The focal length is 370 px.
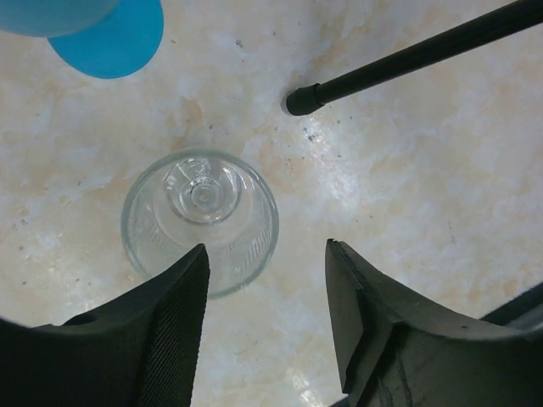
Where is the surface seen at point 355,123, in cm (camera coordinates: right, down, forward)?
(6.3, -6.1, 27.8)

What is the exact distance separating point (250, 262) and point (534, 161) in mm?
258

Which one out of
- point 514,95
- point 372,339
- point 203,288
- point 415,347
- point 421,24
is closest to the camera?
point 415,347

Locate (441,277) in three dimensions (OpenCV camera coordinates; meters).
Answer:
(0.149, 0.065, 0.319)

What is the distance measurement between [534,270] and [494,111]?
156mm

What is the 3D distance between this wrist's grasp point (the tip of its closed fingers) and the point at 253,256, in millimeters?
138

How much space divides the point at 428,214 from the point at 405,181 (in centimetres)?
3.6

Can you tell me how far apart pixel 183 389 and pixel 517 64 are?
33.6 cm

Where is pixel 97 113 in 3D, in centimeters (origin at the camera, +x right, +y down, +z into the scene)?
(-11.7, -6.1, 24.6)

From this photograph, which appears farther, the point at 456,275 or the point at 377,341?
the point at 456,275

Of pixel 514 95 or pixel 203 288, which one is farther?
pixel 514 95

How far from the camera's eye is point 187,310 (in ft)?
0.351

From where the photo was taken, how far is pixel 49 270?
260mm

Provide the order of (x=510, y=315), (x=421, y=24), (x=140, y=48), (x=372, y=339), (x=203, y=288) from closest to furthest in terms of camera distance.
(x=372, y=339)
(x=203, y=288)
(x=140, y=48)
(x=421, y=24)
(x=510, y=315)

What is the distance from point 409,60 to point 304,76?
0.087m

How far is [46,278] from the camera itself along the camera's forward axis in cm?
26.1

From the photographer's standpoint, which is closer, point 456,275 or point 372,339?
point 372,339

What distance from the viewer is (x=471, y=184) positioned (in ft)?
1.004

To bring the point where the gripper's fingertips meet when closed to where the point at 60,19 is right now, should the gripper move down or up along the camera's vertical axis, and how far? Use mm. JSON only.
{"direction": "up", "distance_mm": 81}

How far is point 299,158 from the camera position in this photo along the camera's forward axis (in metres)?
0.276

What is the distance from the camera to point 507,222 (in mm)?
320

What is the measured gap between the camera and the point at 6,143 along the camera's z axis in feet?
0.786

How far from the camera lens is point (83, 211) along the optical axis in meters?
0.257

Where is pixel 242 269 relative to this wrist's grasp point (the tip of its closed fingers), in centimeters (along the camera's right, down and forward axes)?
(-2.3, 3.2, 13.5)

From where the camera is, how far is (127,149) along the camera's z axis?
0.253m

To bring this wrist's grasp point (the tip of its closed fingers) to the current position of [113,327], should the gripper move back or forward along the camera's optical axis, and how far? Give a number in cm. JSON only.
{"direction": "back", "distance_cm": 8.3}

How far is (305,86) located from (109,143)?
0.144 metres
